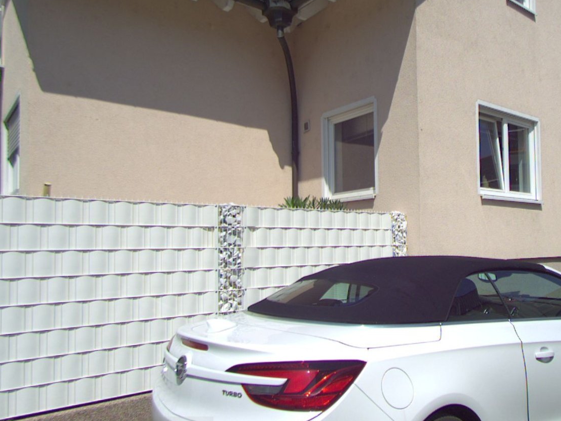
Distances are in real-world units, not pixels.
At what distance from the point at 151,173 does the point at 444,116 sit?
4176mm

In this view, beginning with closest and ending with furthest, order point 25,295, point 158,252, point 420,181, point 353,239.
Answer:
point 25,295, point 158,252, point 353,239, point 420,181

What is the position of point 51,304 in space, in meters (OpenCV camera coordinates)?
(-1.79, 0.72, 4.17)

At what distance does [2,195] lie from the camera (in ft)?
13.4

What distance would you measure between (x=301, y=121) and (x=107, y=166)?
3.24 metres

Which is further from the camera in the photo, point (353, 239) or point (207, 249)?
point (353, 239)

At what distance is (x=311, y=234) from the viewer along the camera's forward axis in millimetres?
5608

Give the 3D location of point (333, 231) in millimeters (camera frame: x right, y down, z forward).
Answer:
(633, 238, 5821)

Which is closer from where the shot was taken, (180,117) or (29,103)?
(29,103)

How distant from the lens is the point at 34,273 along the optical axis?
4.14m

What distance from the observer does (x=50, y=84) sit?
672cm

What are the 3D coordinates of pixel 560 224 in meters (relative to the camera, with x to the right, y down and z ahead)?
(4.96, 0.24, 8.39)

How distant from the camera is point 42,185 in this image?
659cm

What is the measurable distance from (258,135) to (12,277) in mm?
4926

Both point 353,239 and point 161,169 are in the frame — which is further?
point 161,169

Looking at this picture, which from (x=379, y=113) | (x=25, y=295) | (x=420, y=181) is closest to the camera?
(x=25, y=295)

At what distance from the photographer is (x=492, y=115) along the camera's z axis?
7.75 metres

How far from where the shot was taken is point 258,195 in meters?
8.28

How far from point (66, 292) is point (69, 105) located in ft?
11.0

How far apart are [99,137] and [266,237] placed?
306cm

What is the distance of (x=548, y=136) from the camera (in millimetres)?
8314

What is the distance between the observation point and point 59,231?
4.24 m

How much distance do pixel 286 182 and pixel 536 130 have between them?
14.4 feet
